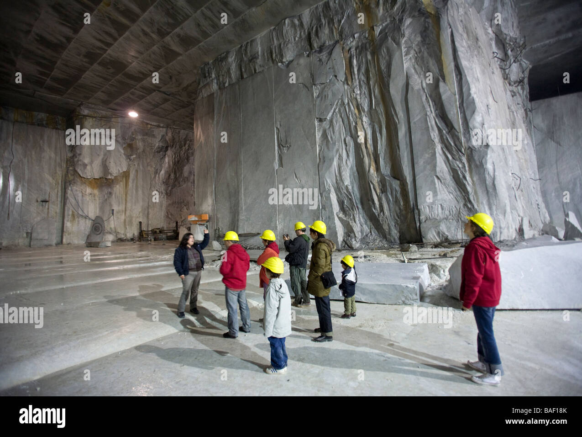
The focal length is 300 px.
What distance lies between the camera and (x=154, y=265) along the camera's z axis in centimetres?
833

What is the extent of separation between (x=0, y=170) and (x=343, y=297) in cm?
1983

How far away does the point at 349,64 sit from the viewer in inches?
372

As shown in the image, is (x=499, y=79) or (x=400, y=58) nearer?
(x=400, y=58)

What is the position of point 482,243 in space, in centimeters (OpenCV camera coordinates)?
(159, 21, 245)

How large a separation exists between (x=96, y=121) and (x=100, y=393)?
20.2 meters

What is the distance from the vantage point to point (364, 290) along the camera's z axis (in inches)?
185

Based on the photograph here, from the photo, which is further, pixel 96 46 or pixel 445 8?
pixel 96 46

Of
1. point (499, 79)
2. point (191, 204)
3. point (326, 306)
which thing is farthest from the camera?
point (191, 204)

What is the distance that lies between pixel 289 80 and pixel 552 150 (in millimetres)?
12033

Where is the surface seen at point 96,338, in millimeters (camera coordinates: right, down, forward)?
(-2097, 1289, 3216)

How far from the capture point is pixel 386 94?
8.62 meters

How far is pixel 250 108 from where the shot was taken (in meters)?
11.7

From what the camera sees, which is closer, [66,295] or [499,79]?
[66,295]

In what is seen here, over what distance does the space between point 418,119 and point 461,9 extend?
127 inches

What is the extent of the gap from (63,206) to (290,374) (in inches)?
795

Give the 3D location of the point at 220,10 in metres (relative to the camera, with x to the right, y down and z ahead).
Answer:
(-2.47, -7.31, 10.45)

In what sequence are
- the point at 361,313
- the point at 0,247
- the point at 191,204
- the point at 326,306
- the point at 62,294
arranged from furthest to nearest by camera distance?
the point at 191,204, the point at 0,247, the point at 62,294, the point at 361,313, the point at 326,306

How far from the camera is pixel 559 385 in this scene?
2235 mm

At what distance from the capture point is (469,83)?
24.3 ft

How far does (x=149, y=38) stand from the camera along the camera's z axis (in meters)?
11.8

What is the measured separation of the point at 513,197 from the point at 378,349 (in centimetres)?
712
